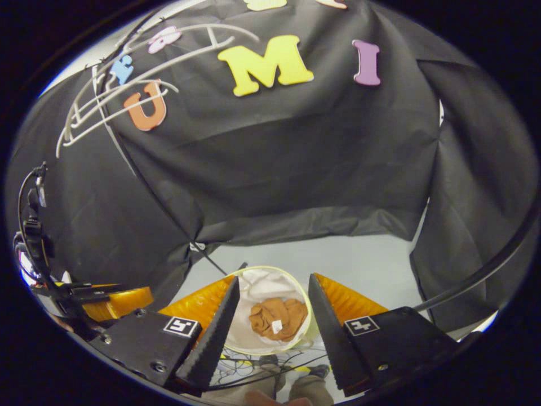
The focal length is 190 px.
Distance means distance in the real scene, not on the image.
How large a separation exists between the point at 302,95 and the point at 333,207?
2.592 ft

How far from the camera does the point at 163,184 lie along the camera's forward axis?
968 mm

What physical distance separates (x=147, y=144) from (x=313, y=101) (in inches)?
33.31

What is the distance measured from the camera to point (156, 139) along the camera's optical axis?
2.430ft

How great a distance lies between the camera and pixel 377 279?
0.76 metres

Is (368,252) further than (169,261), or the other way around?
(169,261)

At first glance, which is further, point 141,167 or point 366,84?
point 141,167

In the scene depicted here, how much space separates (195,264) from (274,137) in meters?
1.22

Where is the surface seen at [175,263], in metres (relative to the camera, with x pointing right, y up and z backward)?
(-0.734, -0.524, -1.180)

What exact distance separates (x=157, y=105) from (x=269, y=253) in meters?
1.26

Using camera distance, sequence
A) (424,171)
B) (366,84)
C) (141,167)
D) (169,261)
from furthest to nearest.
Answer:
(169,261) > (141,167) > (424,171) > (366,84)

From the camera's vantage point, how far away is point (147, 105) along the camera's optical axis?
58.9 cm

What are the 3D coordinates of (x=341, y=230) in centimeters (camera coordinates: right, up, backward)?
(46.5, -20.6, -110.9)

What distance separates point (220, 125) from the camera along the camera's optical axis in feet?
2.34

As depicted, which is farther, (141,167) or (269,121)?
(141,167)

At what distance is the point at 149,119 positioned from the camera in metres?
0.65

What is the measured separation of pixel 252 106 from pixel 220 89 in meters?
0.17

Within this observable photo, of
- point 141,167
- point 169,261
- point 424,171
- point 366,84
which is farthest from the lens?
point 169,261

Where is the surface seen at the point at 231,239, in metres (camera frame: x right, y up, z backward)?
(-0.326, -0.347, -1.470)

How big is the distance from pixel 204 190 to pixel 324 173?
0.70 meters

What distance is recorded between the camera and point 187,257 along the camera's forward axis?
1.21 m

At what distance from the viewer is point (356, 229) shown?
1.07 meters

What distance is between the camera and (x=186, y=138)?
29.80 inches
